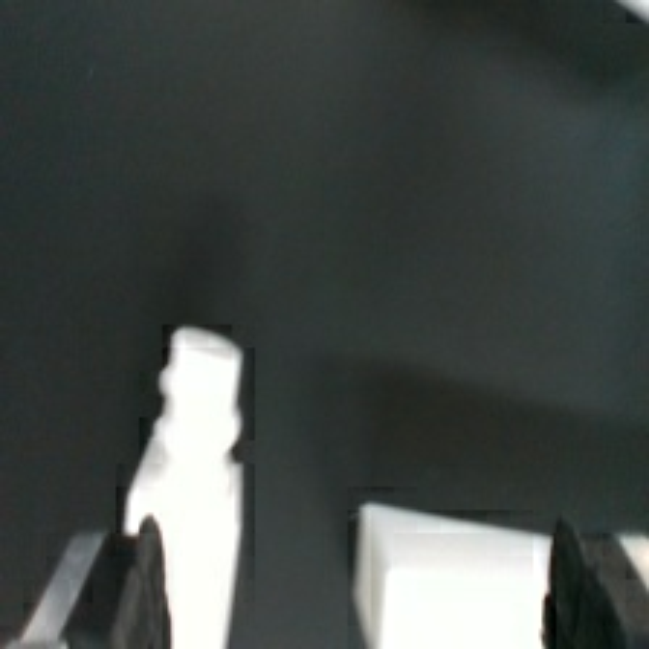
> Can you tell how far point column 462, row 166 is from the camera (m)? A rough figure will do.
It's 0.17 m away.
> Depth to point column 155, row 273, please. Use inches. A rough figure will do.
It's about 6 in away.
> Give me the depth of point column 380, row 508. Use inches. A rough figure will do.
Approximately 7 in.
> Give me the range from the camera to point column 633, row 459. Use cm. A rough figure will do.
Estimated at 19 cm.
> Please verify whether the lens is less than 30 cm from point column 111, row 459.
Yes
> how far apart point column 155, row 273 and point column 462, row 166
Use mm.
Roughly 113 mm in a straight line.
